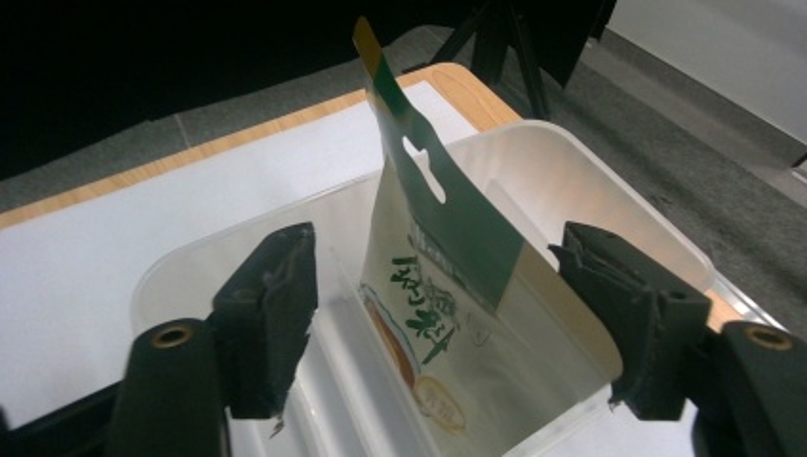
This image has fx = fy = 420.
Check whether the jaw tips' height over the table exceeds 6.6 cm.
yes
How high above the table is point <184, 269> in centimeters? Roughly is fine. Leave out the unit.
8
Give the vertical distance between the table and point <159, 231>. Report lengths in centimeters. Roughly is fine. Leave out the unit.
0
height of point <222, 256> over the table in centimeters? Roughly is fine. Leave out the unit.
8
